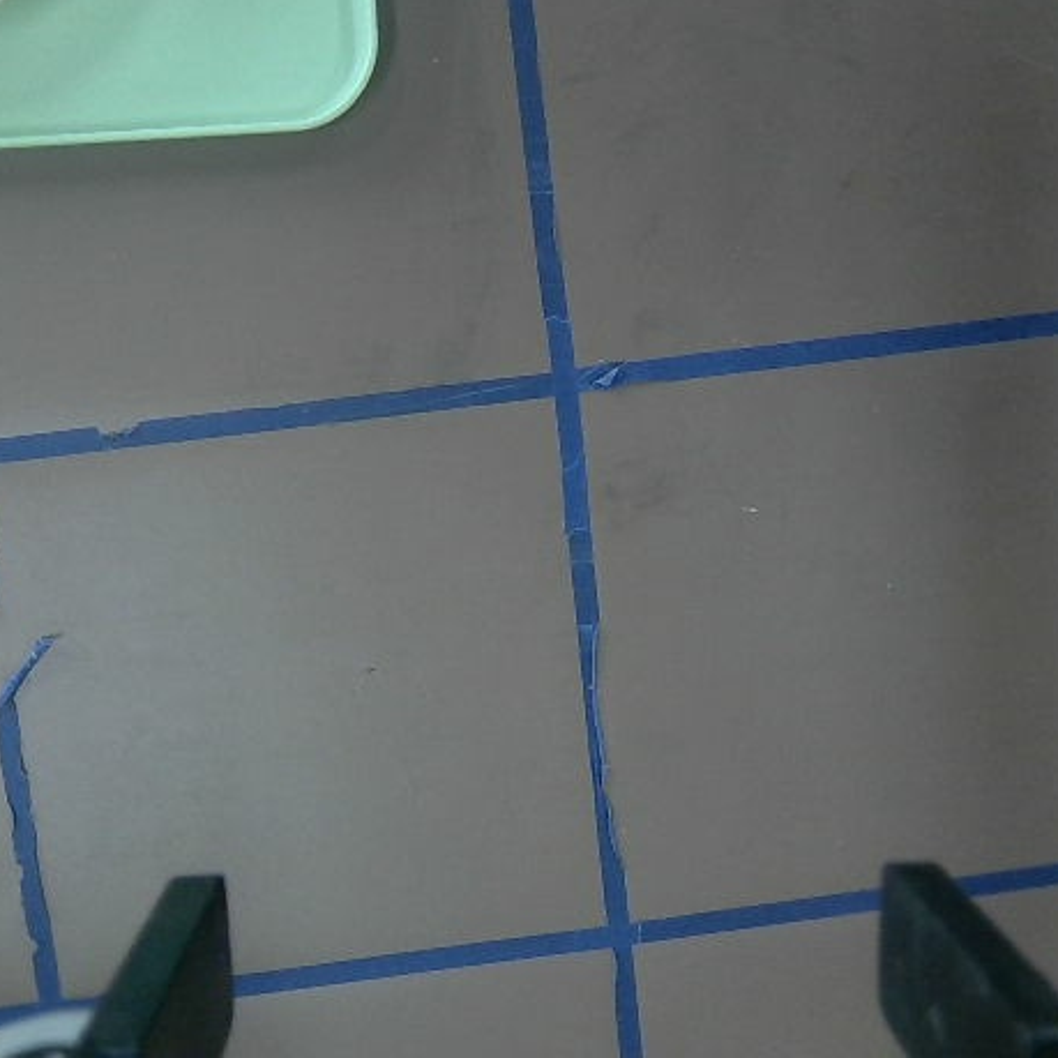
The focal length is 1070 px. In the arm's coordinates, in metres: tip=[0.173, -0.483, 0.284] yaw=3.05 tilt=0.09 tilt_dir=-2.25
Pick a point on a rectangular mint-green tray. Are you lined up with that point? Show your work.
Rectangular mint-green tray: at (123, 44)
Going straight down, the gripper lands at: (470, 626)
Gap right in the image ≈ -0.130 m
Gap up in the image ≈ 0.234 m
Image right, in the arm's axes = (cos(yaw), sin(yaw)) = (cos(3.05), sin(3.05)) = (-0.996, 0.091)
Image up, in the arm's axes = (-sin(yaw), cos(yaw)) = (-0.091, -0.996)
Move = gap right × image right + gap up × image up = -0.130 × (-0.996, 0.091) + 0.234 × (-0.091, -0.996) = (0.108, -0.245) m
Goal = tip + move = (0.173, -0.483) + (0.108, -0.245) = (0.281, -0.728) m
Length of the move = √(0.108² + (-0.245)²) = 0.268 m
Lined up (within 0.02 m)? 0.268 ≥ 0.02, so no
